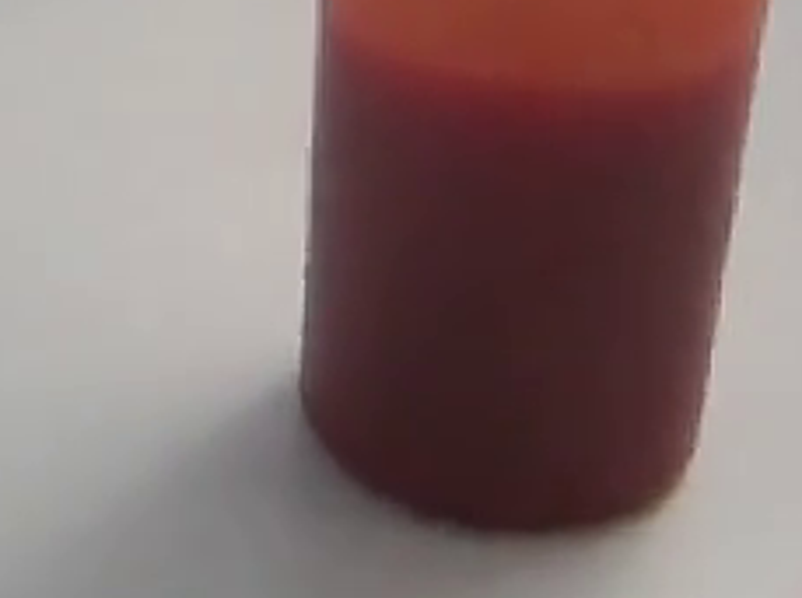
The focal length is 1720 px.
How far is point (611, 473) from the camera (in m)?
0.27
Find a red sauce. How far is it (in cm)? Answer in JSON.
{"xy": [520, 243], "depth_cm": 24.6}
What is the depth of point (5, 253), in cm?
34.1
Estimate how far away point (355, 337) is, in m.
0.27
